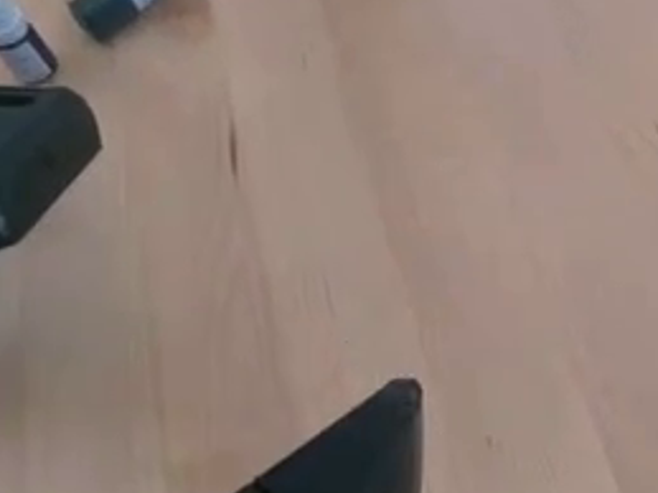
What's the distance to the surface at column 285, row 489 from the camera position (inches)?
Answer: ~2.9 inches
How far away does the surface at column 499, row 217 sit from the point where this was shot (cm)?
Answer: ~30.6 centimeters
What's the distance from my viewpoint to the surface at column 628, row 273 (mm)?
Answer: ~281 millimeters
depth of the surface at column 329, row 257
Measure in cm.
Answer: ~31.4 centimeters
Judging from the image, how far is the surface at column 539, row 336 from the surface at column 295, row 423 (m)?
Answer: ~0.089 meters
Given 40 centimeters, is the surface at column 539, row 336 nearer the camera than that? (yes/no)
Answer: Yes
